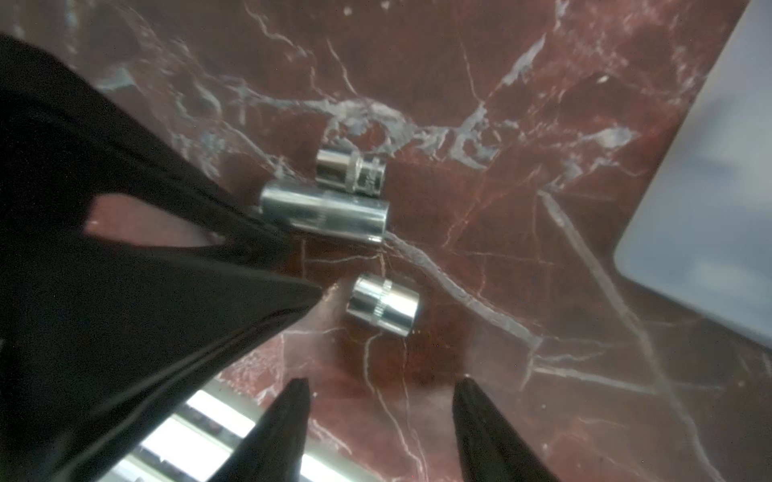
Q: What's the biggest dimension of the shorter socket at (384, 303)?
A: 2.5cm
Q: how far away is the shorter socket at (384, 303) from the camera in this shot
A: 10.2cm
